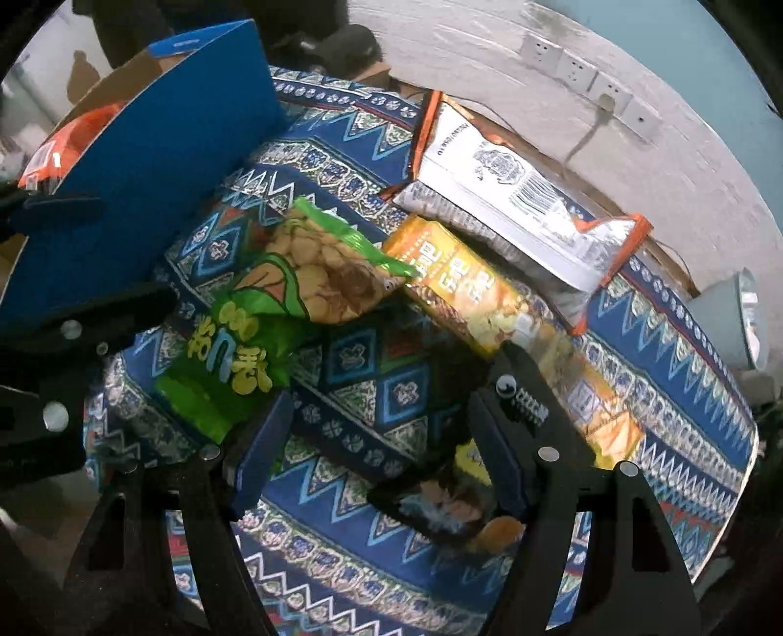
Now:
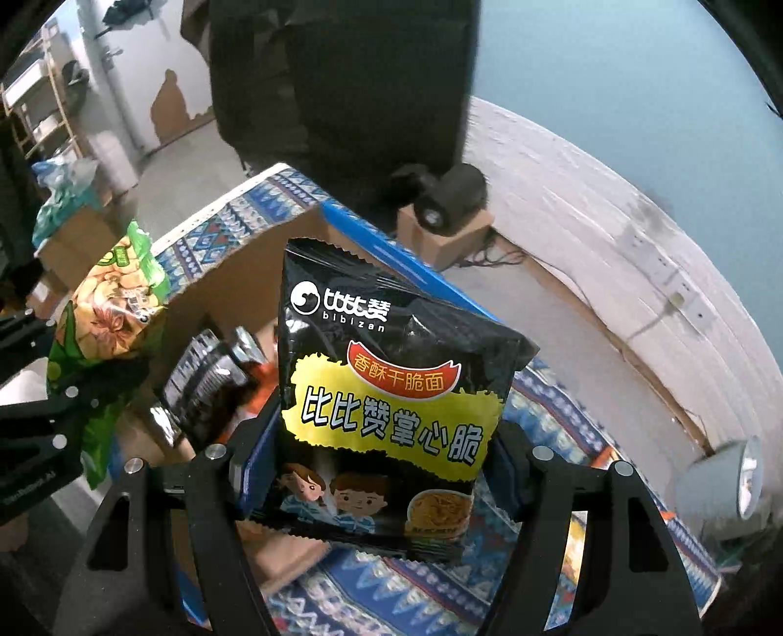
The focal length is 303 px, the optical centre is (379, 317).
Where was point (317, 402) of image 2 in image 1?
moved
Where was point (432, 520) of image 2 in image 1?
moved
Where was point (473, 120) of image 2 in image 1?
out of view
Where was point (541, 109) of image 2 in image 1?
out of view
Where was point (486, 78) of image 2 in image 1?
out of view
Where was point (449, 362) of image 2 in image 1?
moved
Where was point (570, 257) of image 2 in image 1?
[478, 84]
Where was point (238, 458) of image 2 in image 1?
on the gripper
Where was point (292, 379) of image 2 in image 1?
moved
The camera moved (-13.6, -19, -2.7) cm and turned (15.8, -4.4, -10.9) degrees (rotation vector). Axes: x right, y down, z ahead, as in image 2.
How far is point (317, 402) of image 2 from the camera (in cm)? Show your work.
Match in image 1: it moved, so can't triangulate
Depth by eye ≈ 8.6 cm
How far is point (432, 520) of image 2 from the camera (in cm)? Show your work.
Match in image 1: it moved, so can't triangulate
Depth by eye ≈ 8.2 cm
